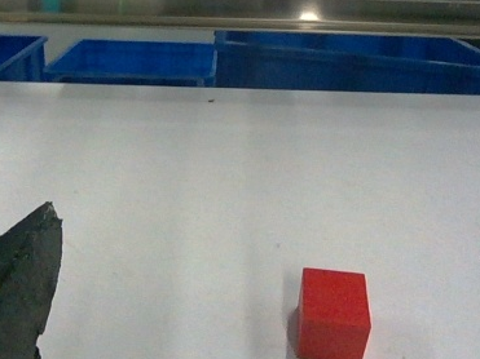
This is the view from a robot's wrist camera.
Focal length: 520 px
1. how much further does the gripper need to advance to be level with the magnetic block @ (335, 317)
Approximately 0.102 m.
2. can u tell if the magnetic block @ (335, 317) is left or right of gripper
Pretty sure it's right.
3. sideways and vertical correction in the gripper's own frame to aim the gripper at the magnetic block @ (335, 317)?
It's 0.043 m right and 0.157 m down in the gripper's frame.
